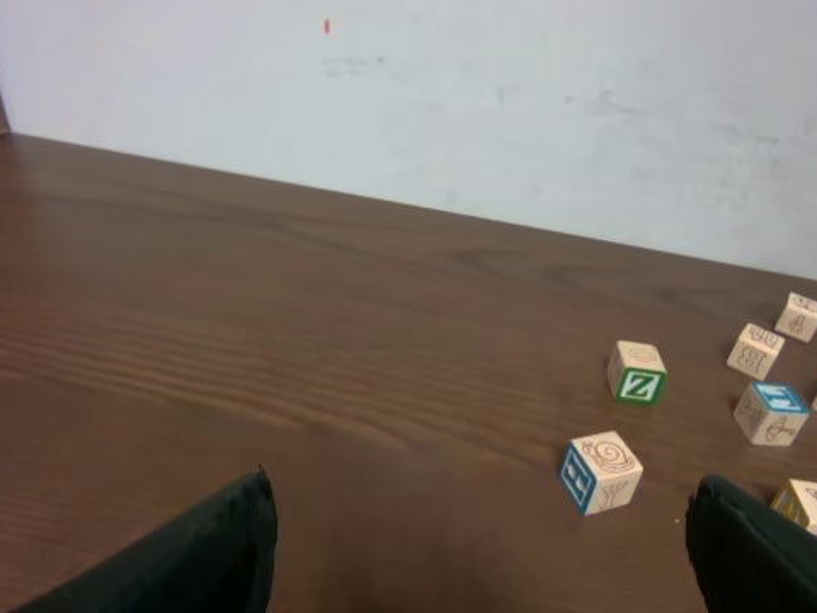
Of the ball block at (x=758, y=348) and the blue-faced cube at (x=773, y=411), the camera is closer to the blue-faced cube.
The breadth of the animal block at (x=637, y=366) is about 3.9 centimetres.
